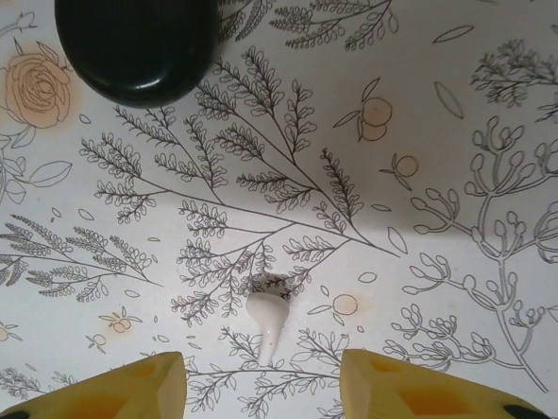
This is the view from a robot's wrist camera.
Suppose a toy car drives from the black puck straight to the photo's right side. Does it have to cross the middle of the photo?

Yes

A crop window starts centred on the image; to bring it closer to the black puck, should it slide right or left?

Left

